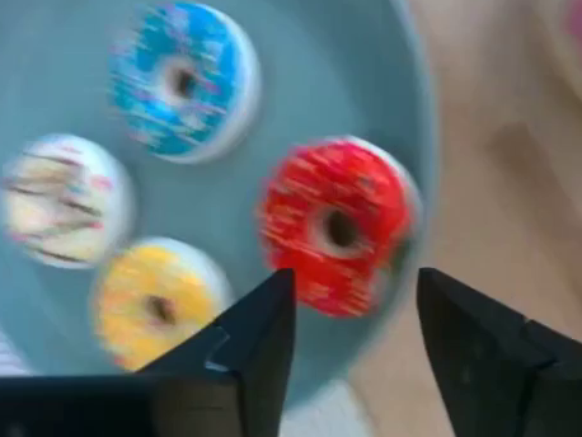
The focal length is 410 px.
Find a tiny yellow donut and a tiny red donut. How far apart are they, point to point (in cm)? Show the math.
Tiny yellow donut: pixel (163, 290), depth ≈ 13.0 cm
Tiny red donut: pixel (341, 191), depth ≈ 11.0 cm
Offset across the image ≈ 6.3 cm
Depth offset = 13.0 − 11.0 = 2.0 cm
Straight-line distance = √(offset across the image² + depth offset²) = √(6.3² + 2.0²) = 6.6 cm
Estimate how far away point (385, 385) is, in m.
0.14
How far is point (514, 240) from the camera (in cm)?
12.1
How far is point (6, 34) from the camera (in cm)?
15.6
